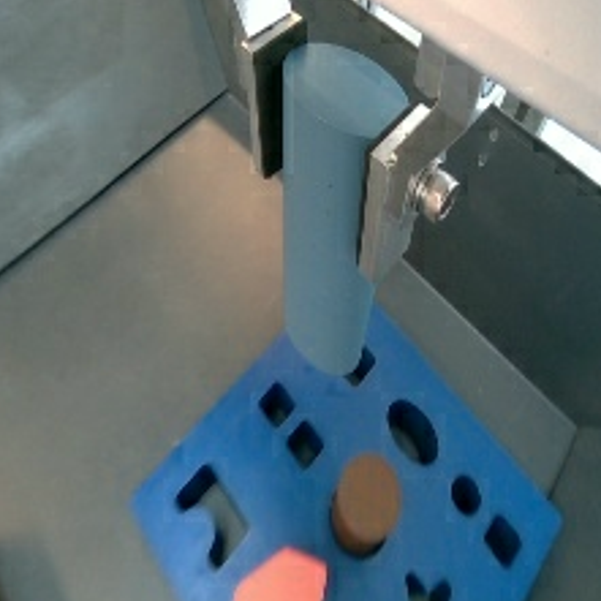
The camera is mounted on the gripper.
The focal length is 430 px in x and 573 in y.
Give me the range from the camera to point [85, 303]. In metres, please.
Somewhere near 0.429 metres.
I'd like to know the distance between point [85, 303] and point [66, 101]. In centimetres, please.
Best guess: 17.0 centimetres.
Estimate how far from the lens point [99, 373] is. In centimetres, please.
It's about 40.2 centimetres away.
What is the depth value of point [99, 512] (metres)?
It's about 0.356 metres away.
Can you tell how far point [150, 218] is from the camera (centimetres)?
47.1 centimetres, roughly.
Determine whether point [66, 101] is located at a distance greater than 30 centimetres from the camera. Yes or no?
yes
